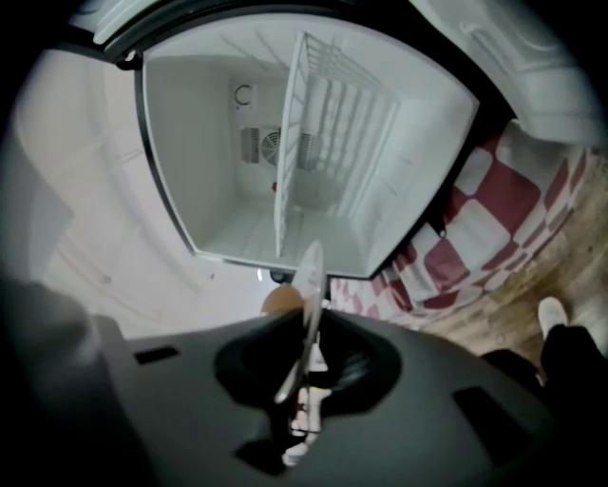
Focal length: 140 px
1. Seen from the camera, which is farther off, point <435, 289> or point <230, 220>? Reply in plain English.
From the camera's viewpoint, the farther of point <435, 289> and point <230, 220> is point <230, 220>.
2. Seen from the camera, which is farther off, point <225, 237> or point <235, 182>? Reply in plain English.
From the camera's viewpoint, the farther of point <225, 237> and point <235, 182> is point <235, 182>.
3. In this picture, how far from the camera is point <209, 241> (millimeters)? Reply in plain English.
Looking through the camera, point <209, 241> is about 304 mm away.
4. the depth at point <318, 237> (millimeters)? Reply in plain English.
In this image, the depth of point <318, 237> is roughly 365 mm.
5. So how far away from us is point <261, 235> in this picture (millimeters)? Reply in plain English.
The distance from the camera to point <261, 235> comes out to 341 mm.
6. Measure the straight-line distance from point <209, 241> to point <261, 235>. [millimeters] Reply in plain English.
In the real scene, point <209, 241> and point <261, 235> are separated by 128 mm, point to point.
